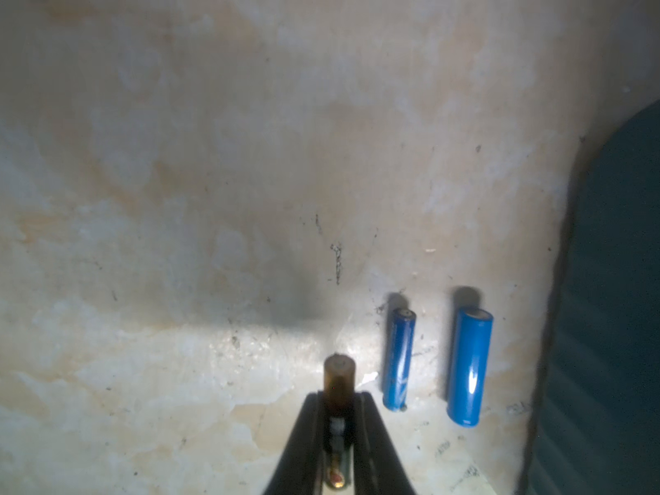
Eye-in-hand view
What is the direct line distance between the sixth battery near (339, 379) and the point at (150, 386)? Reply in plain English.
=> Measured in 3D, the distance from the sixth battery near (339, 379) to the point at (150, 386) is 0.095m.
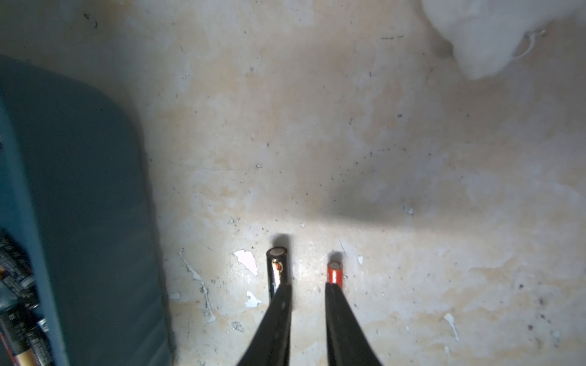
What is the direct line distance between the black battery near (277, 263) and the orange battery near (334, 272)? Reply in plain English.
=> Measured in 3D, the distance from the black battery near (277, 263) to the orange battery near (334, 272) is 0.036m.
